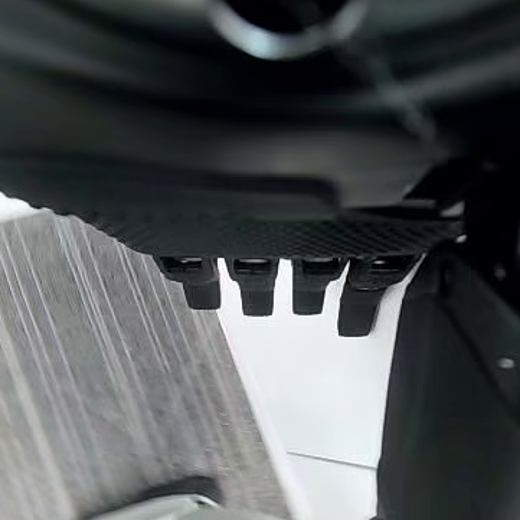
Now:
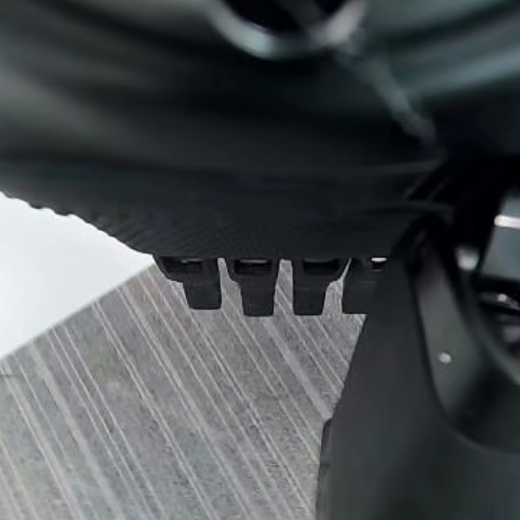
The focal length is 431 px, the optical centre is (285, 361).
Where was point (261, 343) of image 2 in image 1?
[2, 369]
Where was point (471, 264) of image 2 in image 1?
moved
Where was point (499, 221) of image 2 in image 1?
moved
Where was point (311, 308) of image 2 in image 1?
on the gripper
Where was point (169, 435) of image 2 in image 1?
out of view
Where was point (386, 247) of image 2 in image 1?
on the gripper
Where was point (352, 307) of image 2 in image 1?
on the gripper
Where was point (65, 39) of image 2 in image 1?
on the gripper
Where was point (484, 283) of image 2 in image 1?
on the gripper
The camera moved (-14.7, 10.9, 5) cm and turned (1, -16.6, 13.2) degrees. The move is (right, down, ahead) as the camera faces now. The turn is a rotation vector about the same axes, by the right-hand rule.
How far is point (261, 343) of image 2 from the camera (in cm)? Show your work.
Same point in image 1: (2, 369)
Lens distortion: small
With the camera's turn undone = (2, 369) rotated by (-1, 16.6, -13.2) degrees = (163, 418)
Shift in x = 163 − 261 = -98 px
Pixels from centre = 163 − 285 = -122 px
Depth = (focal length × move right − pixels from centre × move ahead) ÷ shift = (431 × (-14.7) − (-122) × 5) ÷ (-98) = (-6335.7 − (-610)) ÷ (-98) = -5725.7 ÷ (-98) = 58.4 cm
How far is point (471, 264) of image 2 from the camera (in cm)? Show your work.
Same point in image 1: it moved, so can't triangulate
Estimated depth ≈ 5.2 cm
